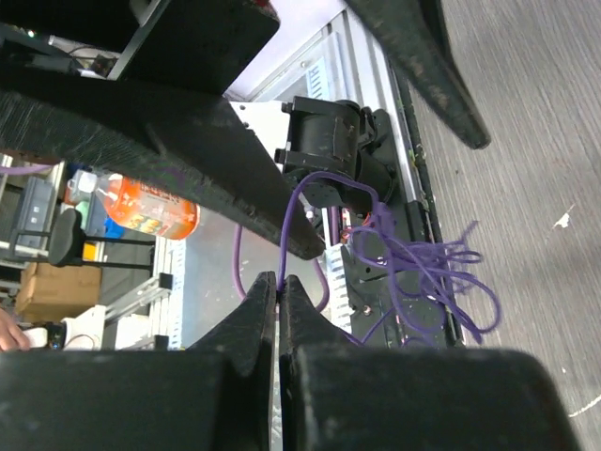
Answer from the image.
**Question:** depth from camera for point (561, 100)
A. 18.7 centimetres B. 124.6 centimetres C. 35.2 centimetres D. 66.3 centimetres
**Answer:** C

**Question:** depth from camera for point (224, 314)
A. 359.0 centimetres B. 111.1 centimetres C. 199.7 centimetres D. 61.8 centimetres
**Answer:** D

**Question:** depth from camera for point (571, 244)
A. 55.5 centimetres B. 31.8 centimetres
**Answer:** B

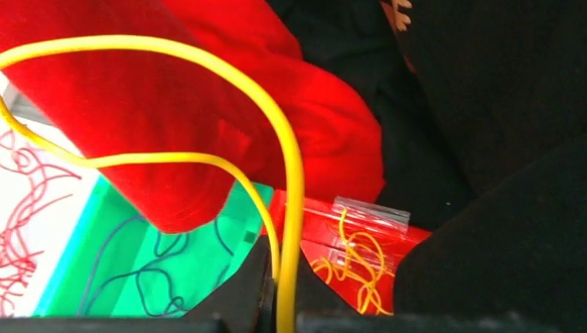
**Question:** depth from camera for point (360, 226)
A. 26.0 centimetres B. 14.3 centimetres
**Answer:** A

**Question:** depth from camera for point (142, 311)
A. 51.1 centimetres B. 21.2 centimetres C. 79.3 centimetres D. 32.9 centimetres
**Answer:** D

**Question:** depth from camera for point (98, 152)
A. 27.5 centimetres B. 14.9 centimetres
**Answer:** B

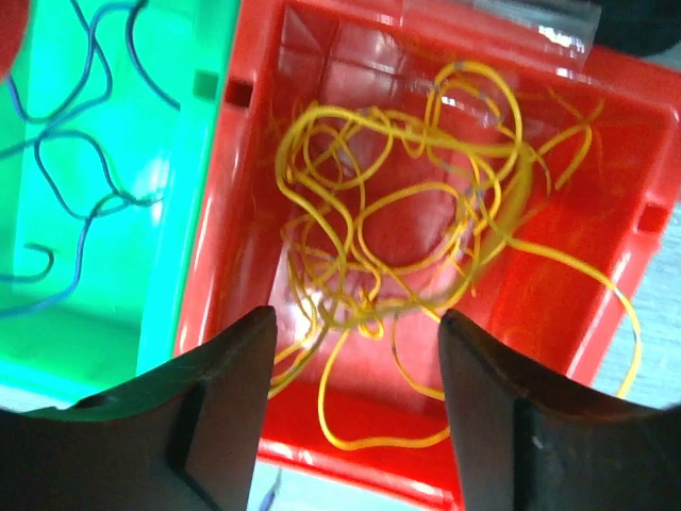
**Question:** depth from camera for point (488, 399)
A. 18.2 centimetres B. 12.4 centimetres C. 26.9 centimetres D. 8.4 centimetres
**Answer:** D

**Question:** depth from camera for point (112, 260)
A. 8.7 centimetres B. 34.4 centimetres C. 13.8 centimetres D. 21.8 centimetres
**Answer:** D

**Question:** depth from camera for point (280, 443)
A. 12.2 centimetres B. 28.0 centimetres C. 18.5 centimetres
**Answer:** C

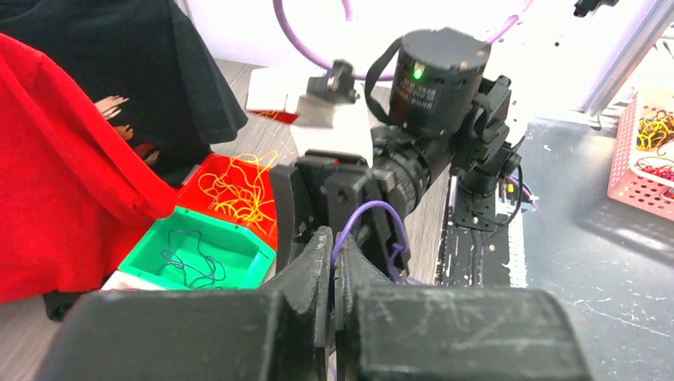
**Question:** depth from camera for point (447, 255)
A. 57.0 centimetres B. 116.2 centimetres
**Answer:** A

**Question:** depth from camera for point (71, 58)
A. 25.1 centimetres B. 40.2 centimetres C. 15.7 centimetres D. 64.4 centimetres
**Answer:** B

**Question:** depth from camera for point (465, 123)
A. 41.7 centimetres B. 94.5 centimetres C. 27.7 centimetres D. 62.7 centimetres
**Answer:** C

